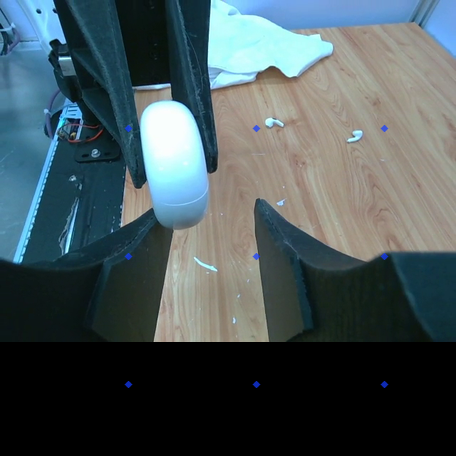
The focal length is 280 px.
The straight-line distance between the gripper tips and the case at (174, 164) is 3 in.
